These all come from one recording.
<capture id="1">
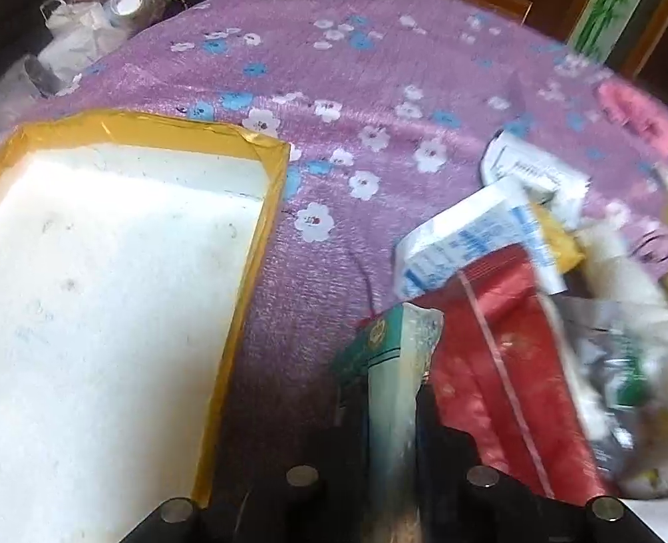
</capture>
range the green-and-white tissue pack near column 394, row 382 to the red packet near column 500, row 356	2.2 inches
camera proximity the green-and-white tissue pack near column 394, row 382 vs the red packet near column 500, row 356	the green-and-white tissue pack
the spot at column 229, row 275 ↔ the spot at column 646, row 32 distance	54.7 inches
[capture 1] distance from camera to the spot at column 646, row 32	32.4 inches
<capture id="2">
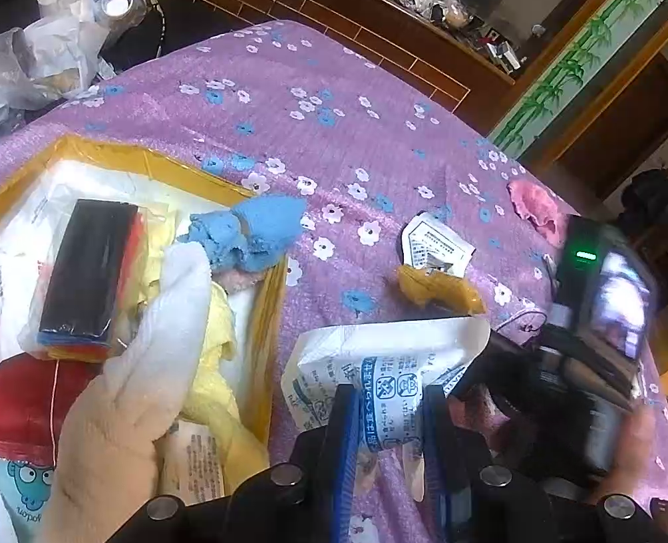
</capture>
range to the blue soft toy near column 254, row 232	8.8 inches
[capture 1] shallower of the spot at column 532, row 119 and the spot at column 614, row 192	the spot at column 614, row 192
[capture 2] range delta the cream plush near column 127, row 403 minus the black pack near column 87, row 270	-1.2 inches
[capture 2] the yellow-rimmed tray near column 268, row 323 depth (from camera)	8.8 inches
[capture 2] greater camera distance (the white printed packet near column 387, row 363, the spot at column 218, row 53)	the spot at column 218, row 53
